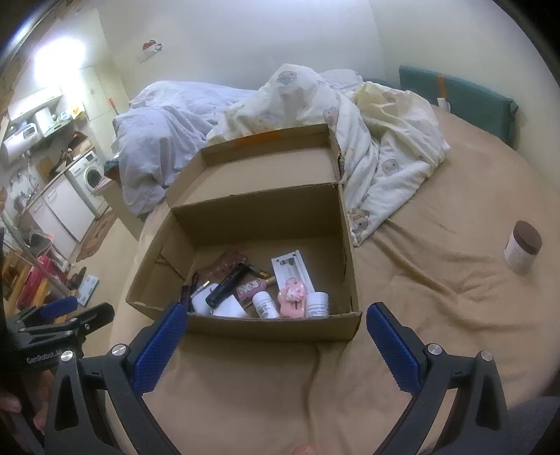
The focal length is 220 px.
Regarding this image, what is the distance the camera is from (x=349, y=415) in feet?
0.551

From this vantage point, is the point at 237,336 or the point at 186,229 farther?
the point at 186,229

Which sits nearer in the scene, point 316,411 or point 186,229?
point 316,411

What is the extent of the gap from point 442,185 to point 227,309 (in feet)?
1.601

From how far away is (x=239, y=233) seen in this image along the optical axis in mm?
370

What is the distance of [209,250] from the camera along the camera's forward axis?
1.302ft

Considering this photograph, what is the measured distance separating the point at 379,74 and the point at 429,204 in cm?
171.4

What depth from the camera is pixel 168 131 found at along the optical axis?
0.549m

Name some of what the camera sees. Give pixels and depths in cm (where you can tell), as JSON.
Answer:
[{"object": "open cardboard box", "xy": [277, 326], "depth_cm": 19.2}, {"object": "black tube", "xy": [226, 284], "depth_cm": 30.2}, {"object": "green headboard cushion", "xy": [459, 102]}, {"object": "pink toy", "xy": [293, 298], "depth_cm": 25.4}, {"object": "tan bed sheet", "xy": [438, 298], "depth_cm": 22.3}, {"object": "brown lid", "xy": [523, 247]}]

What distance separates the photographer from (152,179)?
548mm

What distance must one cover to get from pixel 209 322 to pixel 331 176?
9.64 inches

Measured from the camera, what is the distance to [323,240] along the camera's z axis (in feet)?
1.146

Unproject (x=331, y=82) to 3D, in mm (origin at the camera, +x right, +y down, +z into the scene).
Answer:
(364, -1114, 1153)

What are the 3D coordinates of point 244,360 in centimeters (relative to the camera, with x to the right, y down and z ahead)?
(-4.4, 15.0, 24.5)

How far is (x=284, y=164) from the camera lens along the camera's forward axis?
1.182 feet

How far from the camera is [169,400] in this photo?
0.693ft

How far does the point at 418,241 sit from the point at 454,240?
2.76 inches

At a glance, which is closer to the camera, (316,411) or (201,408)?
(316,411)
